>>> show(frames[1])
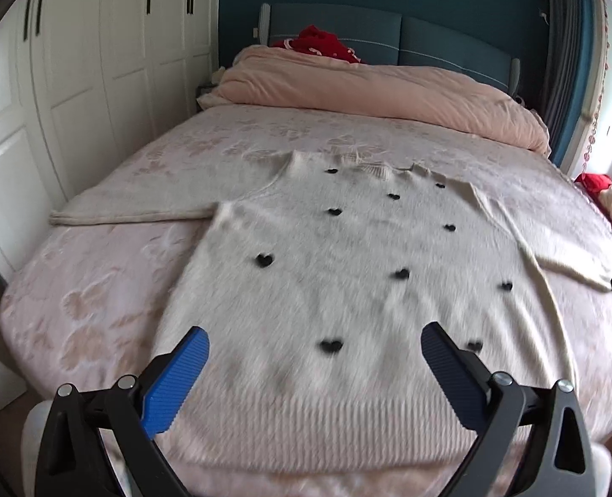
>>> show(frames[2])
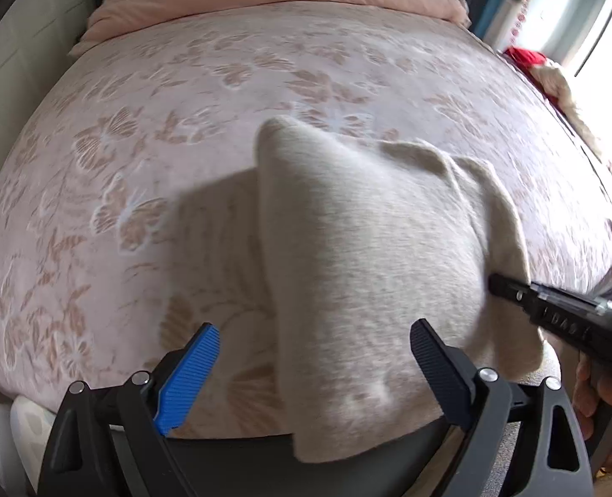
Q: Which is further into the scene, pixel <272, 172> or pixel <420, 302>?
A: Pixel <272, 172>
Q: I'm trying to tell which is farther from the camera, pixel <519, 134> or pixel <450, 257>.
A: Pixel <519, 134>
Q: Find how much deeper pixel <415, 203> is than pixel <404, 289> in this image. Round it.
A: Around 3 cm
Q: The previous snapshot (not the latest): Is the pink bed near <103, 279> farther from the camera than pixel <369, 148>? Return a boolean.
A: False
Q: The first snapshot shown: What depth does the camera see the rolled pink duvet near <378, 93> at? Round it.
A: Around 82 cm
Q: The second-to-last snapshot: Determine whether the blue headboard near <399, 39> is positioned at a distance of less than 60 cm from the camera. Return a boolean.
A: False
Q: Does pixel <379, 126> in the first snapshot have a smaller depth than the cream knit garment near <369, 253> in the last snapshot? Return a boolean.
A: False
